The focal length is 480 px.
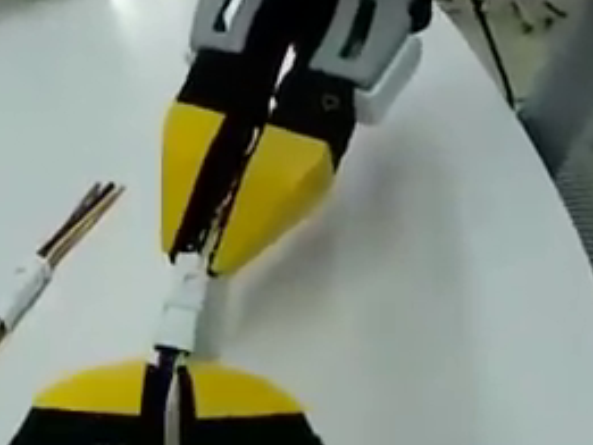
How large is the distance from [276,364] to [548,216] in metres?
0.149

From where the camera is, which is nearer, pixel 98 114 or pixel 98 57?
pixel 98 114

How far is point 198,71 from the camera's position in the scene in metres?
0.152

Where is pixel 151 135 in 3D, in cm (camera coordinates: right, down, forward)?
(-8.4, -5.1, 26.7)

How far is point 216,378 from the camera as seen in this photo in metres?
0.107

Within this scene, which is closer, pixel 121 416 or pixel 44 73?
pixel 121 416

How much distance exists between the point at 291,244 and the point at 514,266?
9.8 centimetres

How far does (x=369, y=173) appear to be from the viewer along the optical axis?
239mm

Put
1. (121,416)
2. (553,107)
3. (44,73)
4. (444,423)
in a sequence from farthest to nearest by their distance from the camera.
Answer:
(44,73)
(553,107)
(444,423)
(121,416)

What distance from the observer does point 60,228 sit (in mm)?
201

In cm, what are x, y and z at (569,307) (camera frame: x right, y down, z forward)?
(11.3, 3.8, 17.2)

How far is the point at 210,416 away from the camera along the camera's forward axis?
0.288 ft

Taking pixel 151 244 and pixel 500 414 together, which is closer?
pixel 500 414

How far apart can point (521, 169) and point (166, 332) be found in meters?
0.202

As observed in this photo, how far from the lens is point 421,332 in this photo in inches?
6.63

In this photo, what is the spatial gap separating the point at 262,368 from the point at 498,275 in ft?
0.335

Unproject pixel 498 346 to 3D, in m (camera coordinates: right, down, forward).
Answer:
(0.076, 0.047, 0.161)

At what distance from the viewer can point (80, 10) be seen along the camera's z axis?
0.491m

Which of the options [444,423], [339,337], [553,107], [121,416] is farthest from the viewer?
[553,107]

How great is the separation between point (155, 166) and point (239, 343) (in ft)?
0.396

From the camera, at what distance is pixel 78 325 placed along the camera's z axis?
165mm

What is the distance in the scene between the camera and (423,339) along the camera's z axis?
0.166 meters

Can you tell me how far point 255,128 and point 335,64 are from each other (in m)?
0.035
